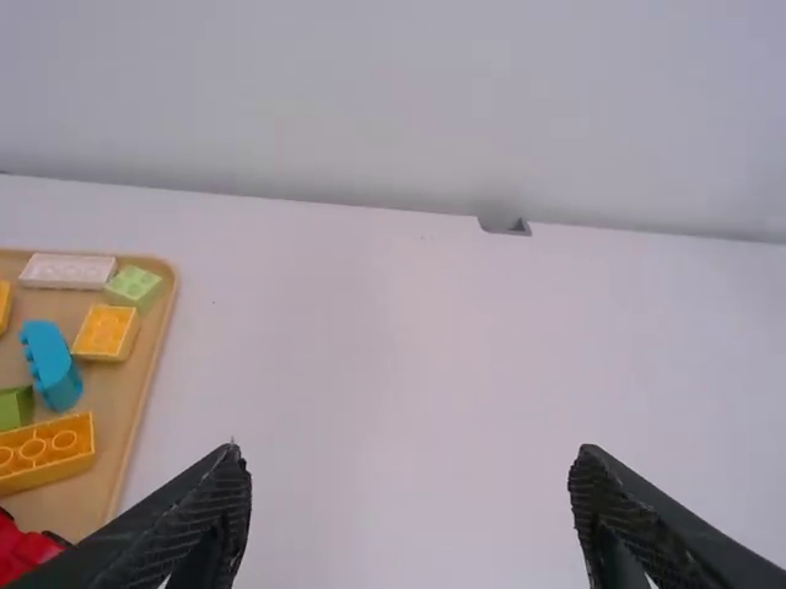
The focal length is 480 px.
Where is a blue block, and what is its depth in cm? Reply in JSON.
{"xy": [52, 365], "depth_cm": 31.6}
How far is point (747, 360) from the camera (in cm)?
49.9
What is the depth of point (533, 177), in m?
0.596
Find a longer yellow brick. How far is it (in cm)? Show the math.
Position in the image: (47, 453)
Edge pixels: (38, 424), (53, 482)
Size in pixels = √((53 − 38)² + (482 − 424)²) = 60 px
True size ≈ 3.7 cm
Distance = focal length × true size ÷ size in pixels = 480 × 3.7 ÷ 60 = 29.6 cm
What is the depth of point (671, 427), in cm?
41.8
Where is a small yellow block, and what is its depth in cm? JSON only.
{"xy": [106, 333], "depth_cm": 35.4}
